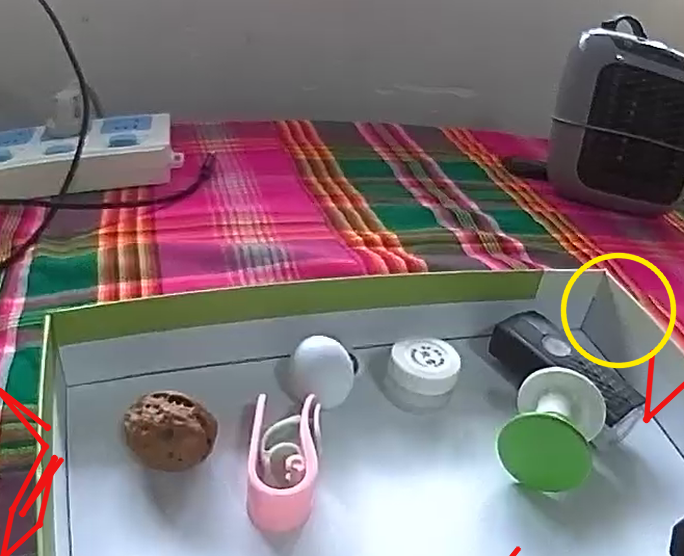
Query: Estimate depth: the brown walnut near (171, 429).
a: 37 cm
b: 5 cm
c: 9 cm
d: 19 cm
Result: d
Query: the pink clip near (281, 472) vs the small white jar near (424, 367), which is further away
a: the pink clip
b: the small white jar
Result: b
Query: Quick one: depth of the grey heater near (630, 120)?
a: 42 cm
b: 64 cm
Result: a
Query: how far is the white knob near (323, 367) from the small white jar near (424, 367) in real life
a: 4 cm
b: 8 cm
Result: a
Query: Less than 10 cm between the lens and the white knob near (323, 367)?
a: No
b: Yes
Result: a
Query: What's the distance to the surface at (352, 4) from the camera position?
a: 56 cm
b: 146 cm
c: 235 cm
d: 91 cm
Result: a
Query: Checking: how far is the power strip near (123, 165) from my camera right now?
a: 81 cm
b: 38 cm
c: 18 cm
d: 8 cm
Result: b
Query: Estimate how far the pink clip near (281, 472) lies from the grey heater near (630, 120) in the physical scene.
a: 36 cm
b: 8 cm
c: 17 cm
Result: a
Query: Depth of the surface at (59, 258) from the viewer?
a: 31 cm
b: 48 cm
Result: a
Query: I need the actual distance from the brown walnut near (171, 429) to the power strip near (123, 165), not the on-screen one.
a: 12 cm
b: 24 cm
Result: b
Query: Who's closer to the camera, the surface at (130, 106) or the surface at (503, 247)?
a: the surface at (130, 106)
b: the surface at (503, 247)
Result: b
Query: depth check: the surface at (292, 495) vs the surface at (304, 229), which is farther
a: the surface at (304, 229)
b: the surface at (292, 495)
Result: a
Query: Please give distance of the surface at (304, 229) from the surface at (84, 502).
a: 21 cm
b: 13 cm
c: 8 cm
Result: a
